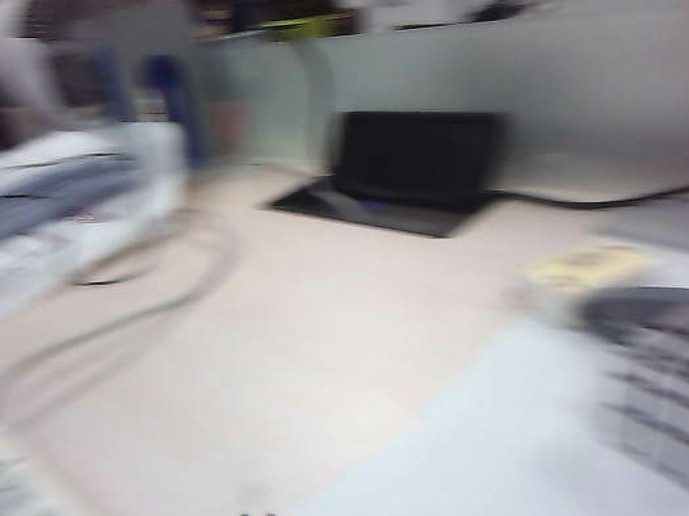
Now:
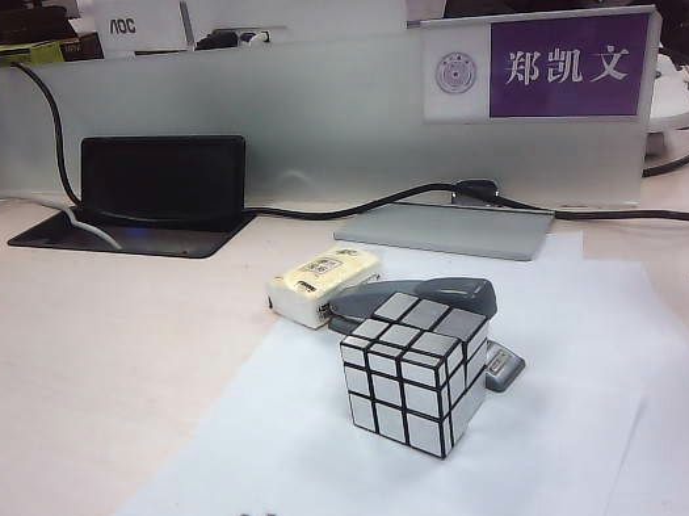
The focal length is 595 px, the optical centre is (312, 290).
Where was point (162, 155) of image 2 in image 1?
[415, 131]
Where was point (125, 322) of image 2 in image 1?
[365, 292]
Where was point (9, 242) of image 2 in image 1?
[269, 205]
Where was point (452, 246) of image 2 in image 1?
out of view
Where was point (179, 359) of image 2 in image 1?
[415, 337]
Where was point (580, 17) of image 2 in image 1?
out of view
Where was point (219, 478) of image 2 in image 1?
[451, 466]
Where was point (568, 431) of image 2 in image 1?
out of view
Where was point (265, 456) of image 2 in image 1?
[502, 455]
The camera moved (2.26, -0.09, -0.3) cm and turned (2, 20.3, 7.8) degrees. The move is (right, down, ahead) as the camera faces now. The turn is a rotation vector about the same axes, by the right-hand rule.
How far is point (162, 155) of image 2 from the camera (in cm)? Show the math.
Same point in image 1: (415, 131)
Lens distortion: small
With the camera's turn undone = (415, 131) rotated by (-2, -20.3, -7.8) degrees = (181, 154)
Disparity in x = 181 - 162 = 19 px
Pixels from centre = 181 - 312 = -131 px
Depth = (focal length · move right - pixels from centre · move ahead) / disparity = (595 · 2.26 - (-131) · (-0.3)) / 19 = (1344.7 - 39.3) / 19 = 1305.4 / 19 = 68.7 cm
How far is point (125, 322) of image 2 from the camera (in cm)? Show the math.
Same point in image 1: (365, 292)
Lens distortion: small
With the camera's turn undone = (365, 292) rotated by (-2, -20.3, -7.8) degrees = (152, 321)
Disparity in x = 152 - 125 = 27 px
Pixels from centre = 152 - 312 = -160 px
Depth = (focal length · move right - pixels from centre · move ahead) / disparity = (595 · 2.26 - (-160) · (-0.3)) / 27 = (1344.7 - 48) / 27 = 1296.7 / 27 = 48.0 cm
